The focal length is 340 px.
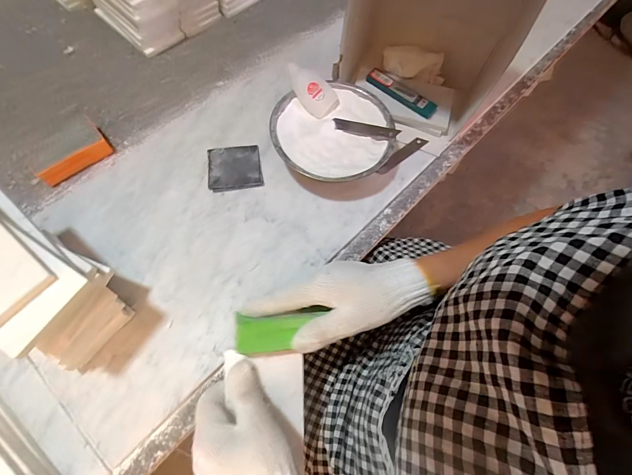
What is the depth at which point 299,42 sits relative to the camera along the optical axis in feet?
1.97

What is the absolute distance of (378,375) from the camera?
367mm

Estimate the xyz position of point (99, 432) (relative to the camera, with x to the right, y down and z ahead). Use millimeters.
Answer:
(-224, 201, 349)

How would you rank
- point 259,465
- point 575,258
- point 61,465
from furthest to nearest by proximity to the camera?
point 61,465 → point 259,465 → point 575,258

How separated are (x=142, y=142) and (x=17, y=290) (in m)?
0.29

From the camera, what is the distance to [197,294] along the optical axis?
0.41m

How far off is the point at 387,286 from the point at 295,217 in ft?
0.62

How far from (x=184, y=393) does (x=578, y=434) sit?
34.6 cm

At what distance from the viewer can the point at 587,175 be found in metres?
1.52

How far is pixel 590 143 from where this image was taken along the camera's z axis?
5.177 ft

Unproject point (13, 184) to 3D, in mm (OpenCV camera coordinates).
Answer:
(-416, -73, 466)

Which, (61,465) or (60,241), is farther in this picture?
(60,241)

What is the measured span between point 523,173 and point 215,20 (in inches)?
55.23

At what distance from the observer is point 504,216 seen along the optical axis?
1.39m

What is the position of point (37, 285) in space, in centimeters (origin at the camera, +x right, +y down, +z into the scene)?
(-22.8, 3.9, 27.8)

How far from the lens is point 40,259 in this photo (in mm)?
289

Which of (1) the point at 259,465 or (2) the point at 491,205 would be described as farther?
(2) the point at 491,205

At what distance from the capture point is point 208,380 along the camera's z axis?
1.231ft

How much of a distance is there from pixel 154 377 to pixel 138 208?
21.7cm

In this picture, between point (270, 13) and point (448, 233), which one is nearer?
point (270, 13)

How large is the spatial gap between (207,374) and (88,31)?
61.0 cm

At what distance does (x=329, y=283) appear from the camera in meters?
0.31

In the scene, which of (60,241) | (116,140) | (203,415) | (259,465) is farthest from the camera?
(116,140)
